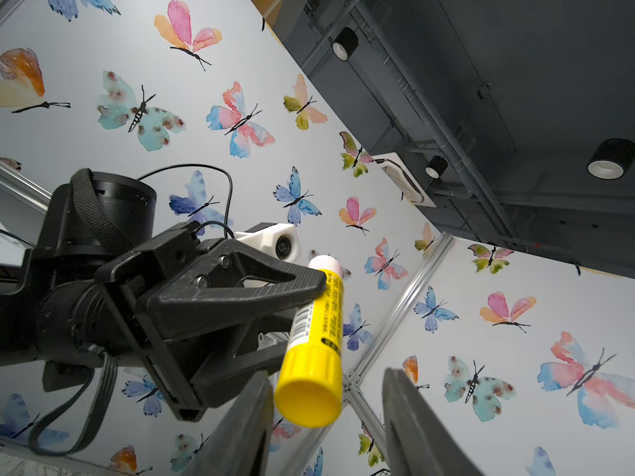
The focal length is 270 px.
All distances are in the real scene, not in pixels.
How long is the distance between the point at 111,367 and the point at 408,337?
77.6 cm

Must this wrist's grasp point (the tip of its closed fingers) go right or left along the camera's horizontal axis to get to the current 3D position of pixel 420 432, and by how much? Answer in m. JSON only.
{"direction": "right", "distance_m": 0.021}

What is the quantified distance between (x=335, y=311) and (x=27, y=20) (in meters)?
0.69

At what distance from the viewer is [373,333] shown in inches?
33.30

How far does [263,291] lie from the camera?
0.398ft

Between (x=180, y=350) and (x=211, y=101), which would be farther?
(x=211, y=101)

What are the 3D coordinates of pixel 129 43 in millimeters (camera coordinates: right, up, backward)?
(-354, 342, -505)

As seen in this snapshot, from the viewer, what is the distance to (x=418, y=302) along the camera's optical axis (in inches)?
32.68

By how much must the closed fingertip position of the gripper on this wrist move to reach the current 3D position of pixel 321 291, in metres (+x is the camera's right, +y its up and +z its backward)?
(-0.001, 0.027, -0.027)

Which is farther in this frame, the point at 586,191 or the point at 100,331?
the point at 586,191

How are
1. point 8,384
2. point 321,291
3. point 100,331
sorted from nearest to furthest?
point 321,291 < point 100,331 < point 8,384

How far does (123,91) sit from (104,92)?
0.03 metres

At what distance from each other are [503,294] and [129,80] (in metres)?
0.94

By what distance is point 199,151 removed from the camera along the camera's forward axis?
0.60m

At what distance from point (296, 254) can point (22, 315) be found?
0.598ft

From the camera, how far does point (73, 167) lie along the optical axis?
20.04 inches

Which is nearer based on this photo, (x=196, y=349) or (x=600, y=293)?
(x=196, y=349)

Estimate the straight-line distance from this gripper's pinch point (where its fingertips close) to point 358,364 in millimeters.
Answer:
811

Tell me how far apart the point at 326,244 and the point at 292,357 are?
66.4 cm

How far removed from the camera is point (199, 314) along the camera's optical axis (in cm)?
11.7

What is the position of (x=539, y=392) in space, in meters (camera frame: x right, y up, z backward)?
(0.428, -0.279, -0.506)

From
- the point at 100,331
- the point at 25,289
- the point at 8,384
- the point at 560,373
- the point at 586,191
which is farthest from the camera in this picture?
the point at 586,191

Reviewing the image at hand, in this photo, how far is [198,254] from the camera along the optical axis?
15.7cm

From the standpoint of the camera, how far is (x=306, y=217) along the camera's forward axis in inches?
28.56

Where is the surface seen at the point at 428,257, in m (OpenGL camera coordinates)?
(0.366, -0.059, -0.867)

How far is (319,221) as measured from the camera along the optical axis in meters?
0.74

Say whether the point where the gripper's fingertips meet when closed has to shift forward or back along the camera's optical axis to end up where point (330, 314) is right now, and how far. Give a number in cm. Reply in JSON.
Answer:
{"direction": "forward", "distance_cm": 1.8}
